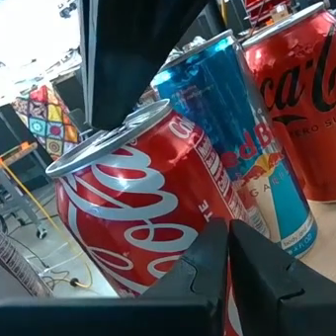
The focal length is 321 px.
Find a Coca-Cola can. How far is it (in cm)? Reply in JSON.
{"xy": [146, 213], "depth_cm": 10.4}
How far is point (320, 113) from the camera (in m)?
0.189
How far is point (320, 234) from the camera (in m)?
0.204
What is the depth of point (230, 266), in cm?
9.1
